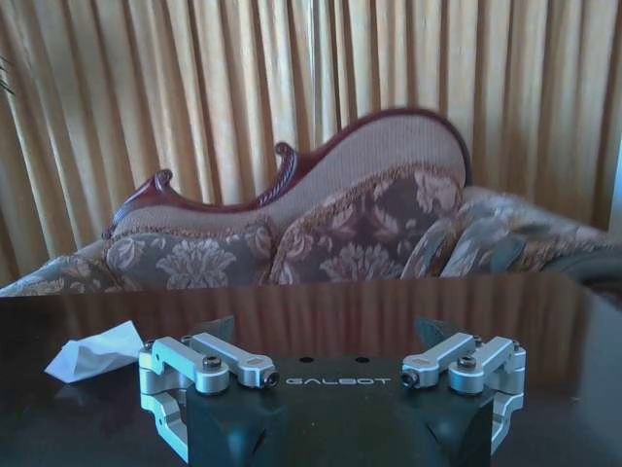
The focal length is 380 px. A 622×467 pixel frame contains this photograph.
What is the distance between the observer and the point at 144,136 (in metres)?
2.246

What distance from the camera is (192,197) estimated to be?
2304 mm

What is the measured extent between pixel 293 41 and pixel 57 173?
1.622m

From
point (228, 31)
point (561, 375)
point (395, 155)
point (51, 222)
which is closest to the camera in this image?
point (561, 375)

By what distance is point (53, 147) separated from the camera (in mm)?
2260

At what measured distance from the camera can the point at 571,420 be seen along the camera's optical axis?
11.33 inches

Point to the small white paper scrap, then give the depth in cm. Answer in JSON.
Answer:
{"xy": [93, 348], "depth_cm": 38.2}

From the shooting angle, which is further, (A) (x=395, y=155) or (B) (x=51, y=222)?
(B) (x=51, y=222)

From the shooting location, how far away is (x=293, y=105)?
2.115m

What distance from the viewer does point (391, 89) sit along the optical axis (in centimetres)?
212.9

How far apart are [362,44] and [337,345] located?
2.045 m

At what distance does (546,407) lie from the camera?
0.302 meters

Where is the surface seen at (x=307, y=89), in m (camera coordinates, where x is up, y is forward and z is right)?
(0.817, 2.107, 0.003)

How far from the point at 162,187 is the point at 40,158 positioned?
1.111 m

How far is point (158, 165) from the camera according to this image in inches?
90.23

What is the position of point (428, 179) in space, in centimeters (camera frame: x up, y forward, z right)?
(21.1, 141.0, 44.9)

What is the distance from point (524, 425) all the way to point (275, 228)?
136.0 centimetres

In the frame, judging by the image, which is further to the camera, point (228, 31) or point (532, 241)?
point (228, 31)
